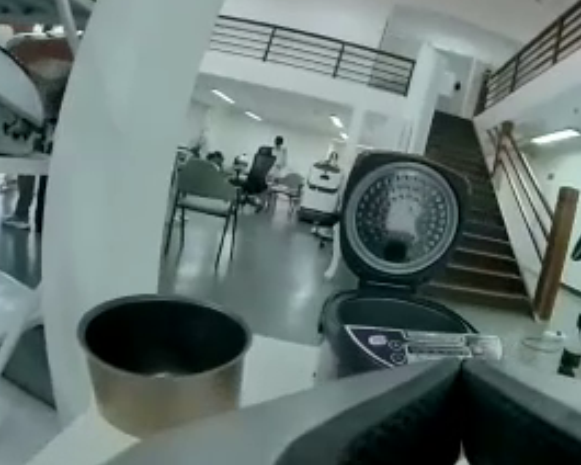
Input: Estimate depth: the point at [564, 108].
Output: 2.91 meters
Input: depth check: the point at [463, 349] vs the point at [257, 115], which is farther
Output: The point at [257, 115]
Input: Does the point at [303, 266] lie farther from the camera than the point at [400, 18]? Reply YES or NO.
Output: NO
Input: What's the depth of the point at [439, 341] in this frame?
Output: 0.38 meters
